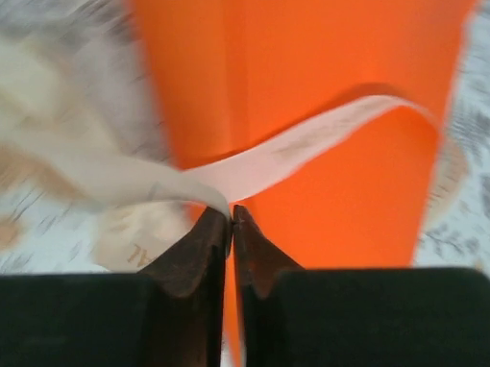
(1) Measuring distance in pixels from the image's bottom edge, which of the bright orange paper cone seen at (306, 47) or the narrow sheer cream ribbon seen at (306, 148) is closer?
A: the narrow sheer cream ribbon B: the bright orange paper cone
Solution: A
(2) From the camera's view, if the gripper moved a little leftward, would the space between it and the bright orange paper cone seen at (306, 47) get smaller or larger?
A: smaller B: larger
Solution: B
(3) Should the gripper head right in the camera's view if it wants to get sideways closer to the narrow sheer cream ribbon seen at (306, 148)?
A: yes B: no
Solution: A
